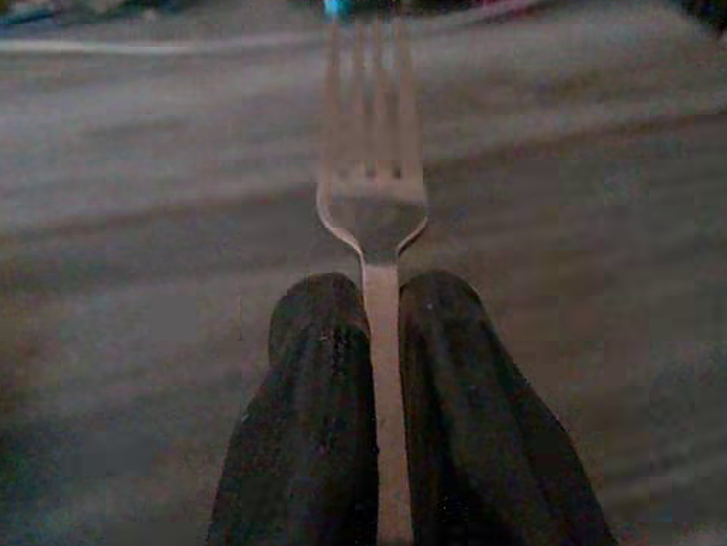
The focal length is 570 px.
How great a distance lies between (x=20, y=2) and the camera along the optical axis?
361 mm

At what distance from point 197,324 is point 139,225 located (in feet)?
0.16

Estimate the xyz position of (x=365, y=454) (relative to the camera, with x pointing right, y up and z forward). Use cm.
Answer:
(0.0, -2.0, 6.3)

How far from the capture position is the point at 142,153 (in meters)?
0.20

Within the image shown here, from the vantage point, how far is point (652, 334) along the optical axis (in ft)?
0.42

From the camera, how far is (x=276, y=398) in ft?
0.23

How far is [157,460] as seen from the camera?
0.11 metres

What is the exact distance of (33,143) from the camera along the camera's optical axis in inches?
8.38

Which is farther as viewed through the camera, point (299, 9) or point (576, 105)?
point (299, 9)

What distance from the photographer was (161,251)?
157 millimetres

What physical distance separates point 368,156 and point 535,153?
0.217ft

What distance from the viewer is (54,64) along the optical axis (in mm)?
278

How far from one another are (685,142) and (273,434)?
186 mm

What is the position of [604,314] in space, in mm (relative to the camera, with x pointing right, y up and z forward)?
(55, -10, 134)

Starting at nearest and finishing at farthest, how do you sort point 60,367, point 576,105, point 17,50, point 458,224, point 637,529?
1. point 637,529
2. point 60,367
3. point 458,224
4. point 576,105
5. point 17,50

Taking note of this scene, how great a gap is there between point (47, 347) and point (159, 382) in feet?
0.10

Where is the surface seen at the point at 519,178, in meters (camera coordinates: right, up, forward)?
(0.048, 0.029, 0.180)

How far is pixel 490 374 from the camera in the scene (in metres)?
0.07

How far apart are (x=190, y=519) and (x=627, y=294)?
10.9cm

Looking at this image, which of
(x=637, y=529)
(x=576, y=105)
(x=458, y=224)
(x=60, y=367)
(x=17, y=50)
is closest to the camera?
(x=637, y=529)

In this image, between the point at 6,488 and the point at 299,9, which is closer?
the point at 6,488

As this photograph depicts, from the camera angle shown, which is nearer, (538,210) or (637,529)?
(637,529)

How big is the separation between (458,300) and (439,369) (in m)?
0.02
